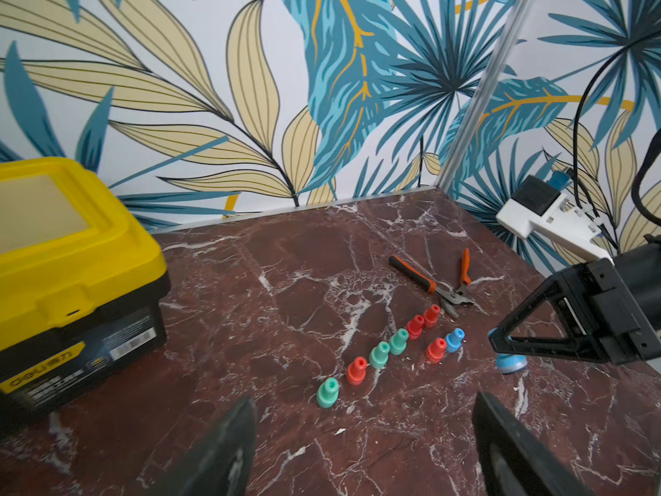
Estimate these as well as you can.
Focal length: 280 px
<question>Check the distance from my fingertips to the toolbox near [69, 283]. [centimetres]</question>
<answer>Approx. 27.3 centimeters.</answer>
<question>Which way should the end effector shift to line up with the teal-green cylindrical plastic stamp near [328, 389], left or right?</question>
<answer>Left.</answer>
<question>What forward advance puts the fingertips level with the teal-green cylindrical plastic stamp near [328, 389]? [centimetres]</question>
<answer>Approx. 16.7 centimeters.</answer>
